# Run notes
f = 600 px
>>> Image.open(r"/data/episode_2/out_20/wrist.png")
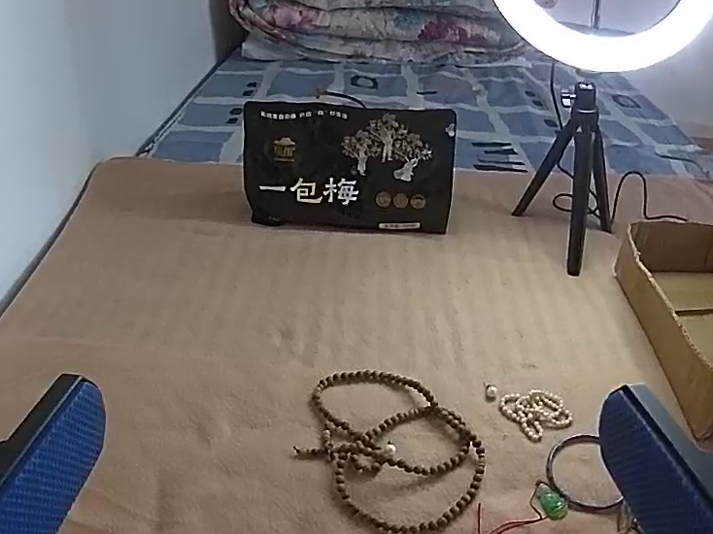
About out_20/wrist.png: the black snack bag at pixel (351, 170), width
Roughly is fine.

The black snack bag at pixel (351, 170): about 145 mm.

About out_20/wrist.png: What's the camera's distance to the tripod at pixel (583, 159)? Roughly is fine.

Depth: 617 mm.

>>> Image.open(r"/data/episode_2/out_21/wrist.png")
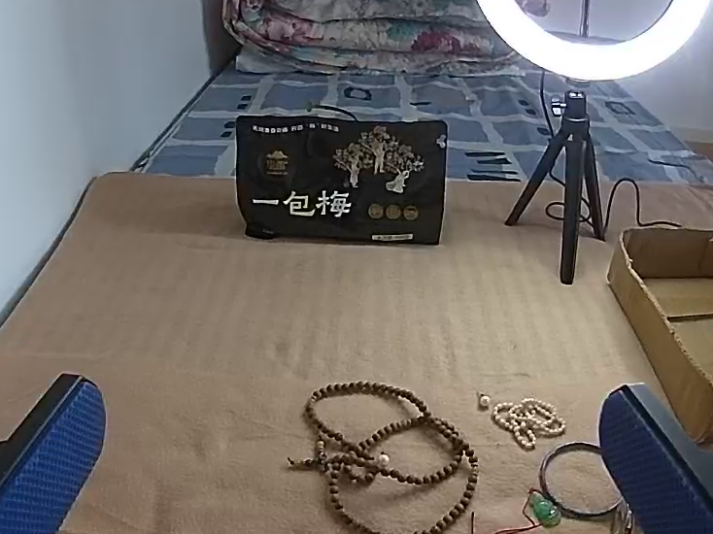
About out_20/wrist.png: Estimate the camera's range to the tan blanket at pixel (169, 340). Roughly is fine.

514 mm, roughly.

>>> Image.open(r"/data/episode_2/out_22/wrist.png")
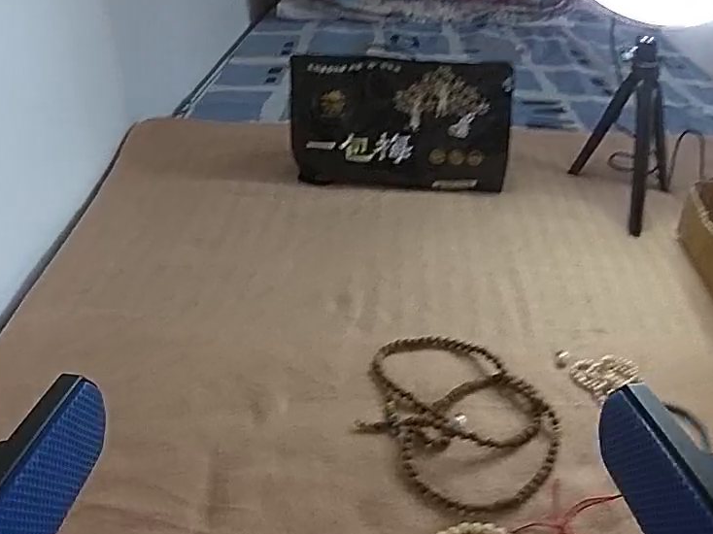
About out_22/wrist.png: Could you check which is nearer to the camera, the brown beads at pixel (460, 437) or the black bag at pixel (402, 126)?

Going with the brown beads.

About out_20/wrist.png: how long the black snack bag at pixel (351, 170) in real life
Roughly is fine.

It's 238 mm long.

